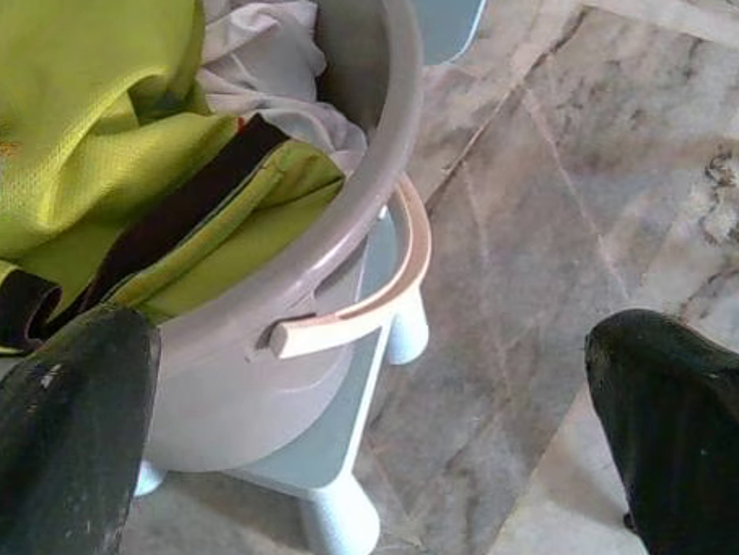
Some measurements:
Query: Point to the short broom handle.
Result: I don't see a short broom handle.
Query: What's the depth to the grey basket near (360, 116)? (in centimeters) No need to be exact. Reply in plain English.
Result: Looking through the camera, the grey basket near (360, 116) is about 37 centimeters away.
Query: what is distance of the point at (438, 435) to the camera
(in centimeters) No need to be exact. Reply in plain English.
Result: The point at (438, 435) lies at roughly 81 centimeters from the camera.
